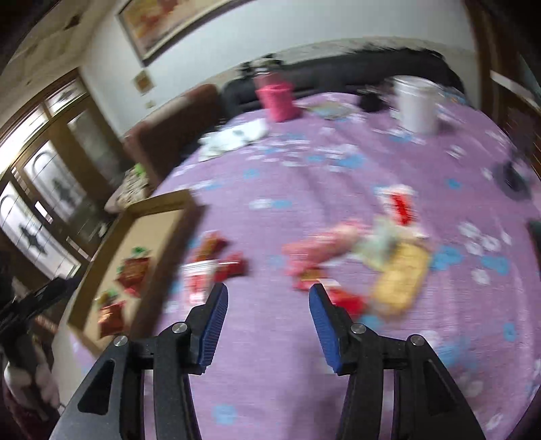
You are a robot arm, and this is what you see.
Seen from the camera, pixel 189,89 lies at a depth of 165.1 centimetres.
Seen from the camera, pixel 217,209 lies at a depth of 32.8 centimetres.
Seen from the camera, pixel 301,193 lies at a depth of 28.0 centimetres.
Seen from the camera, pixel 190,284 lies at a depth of 22.3 centimetres.
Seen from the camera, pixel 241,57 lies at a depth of 127.8 centimetres.
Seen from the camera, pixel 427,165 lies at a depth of 23.1 centimetres.
